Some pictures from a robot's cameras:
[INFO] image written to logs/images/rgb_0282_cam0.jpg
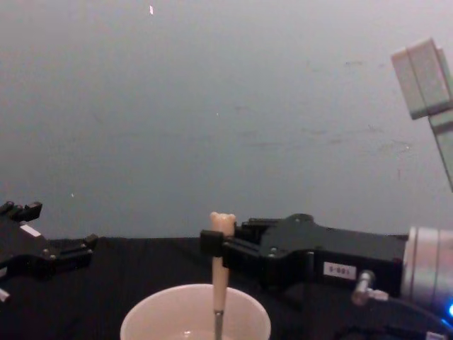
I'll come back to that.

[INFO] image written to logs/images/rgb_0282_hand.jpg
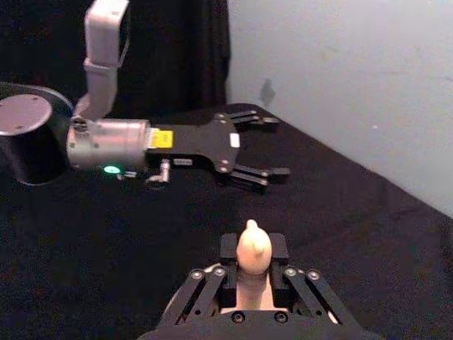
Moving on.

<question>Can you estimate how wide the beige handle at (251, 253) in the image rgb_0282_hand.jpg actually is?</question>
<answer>1.5 centimeters.</answer>
